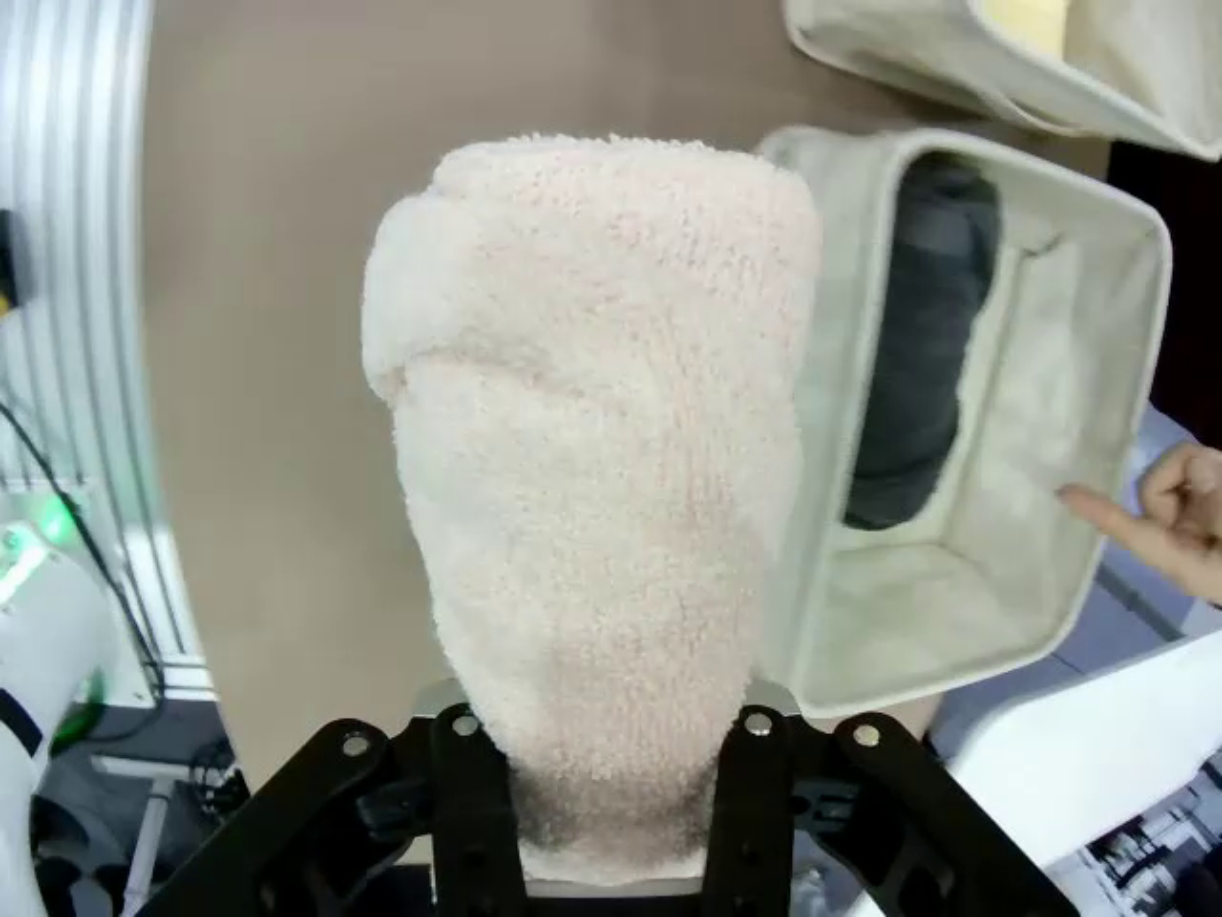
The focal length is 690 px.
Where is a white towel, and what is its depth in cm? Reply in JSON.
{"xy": [587, 306], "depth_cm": 8.7}
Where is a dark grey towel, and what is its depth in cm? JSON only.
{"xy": [948, 218], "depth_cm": 26.6}
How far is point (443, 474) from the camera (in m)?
0.097
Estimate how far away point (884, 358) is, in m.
0.314
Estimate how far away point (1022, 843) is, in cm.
81.9
